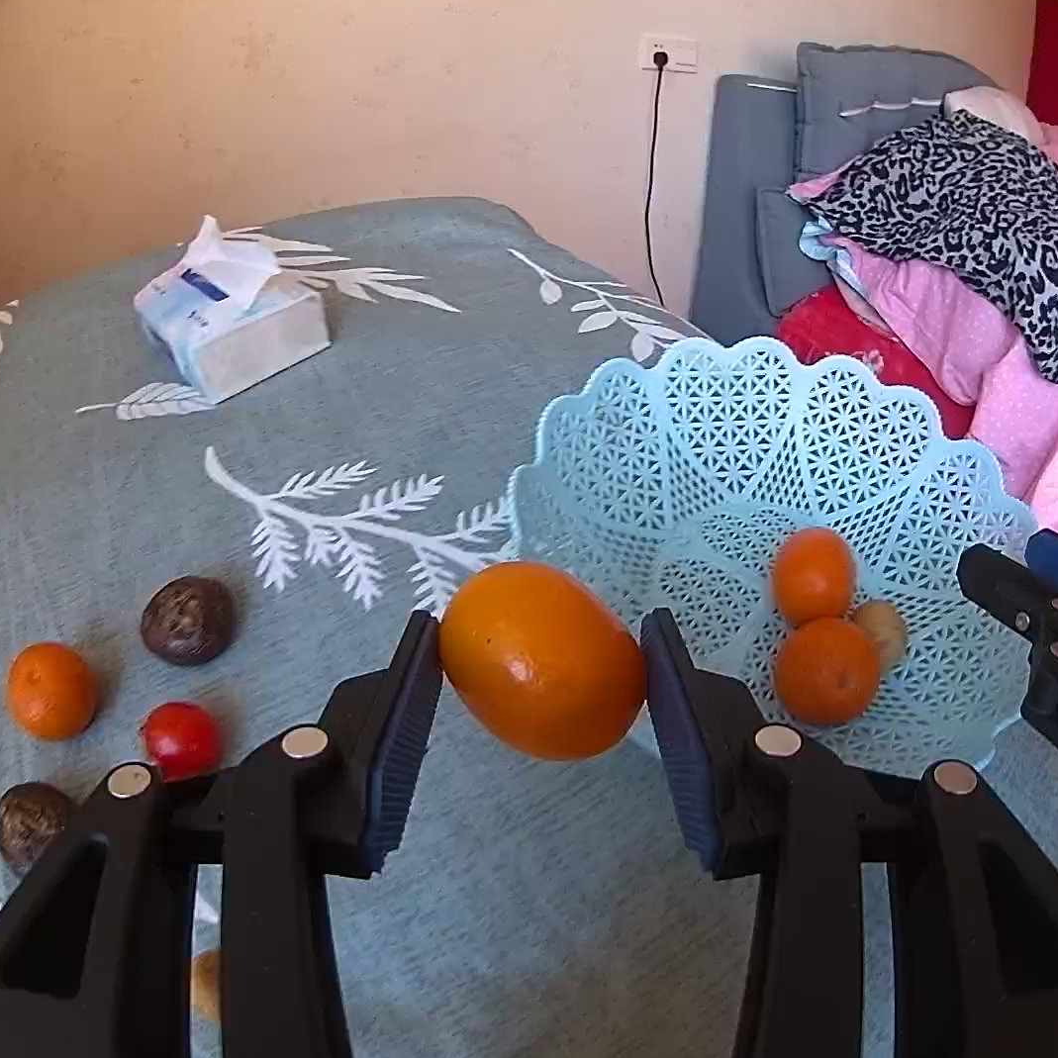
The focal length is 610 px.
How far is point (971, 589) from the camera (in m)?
0.160
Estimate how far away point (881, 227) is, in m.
1.184
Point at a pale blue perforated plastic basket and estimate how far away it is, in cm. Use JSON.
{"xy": [746, 412], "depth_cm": 28.7}
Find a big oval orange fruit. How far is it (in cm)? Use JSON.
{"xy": [543, 661], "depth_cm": 10.7}
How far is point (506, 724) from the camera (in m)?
0.109
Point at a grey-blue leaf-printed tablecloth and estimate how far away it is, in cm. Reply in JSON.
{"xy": [53, 432], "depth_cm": 30.0}
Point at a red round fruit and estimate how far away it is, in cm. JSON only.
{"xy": [182, 738], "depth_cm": 16.5}
